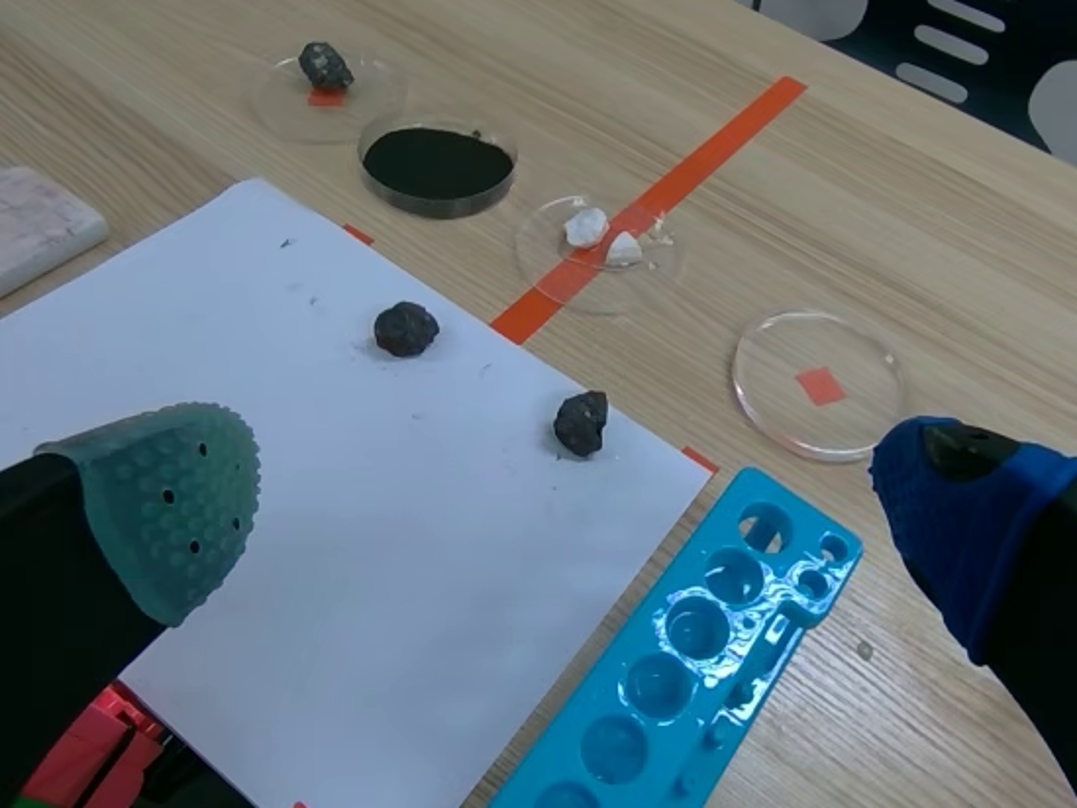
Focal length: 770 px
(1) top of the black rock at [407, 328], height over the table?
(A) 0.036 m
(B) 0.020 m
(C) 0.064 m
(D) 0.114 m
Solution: B
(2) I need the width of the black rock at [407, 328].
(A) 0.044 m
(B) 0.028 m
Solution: B
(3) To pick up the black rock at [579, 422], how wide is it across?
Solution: 0.021 m
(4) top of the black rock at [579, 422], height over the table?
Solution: 0.018 m
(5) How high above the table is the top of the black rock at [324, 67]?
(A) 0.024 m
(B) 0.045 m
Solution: A
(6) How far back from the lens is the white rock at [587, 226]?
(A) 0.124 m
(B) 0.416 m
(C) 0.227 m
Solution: B
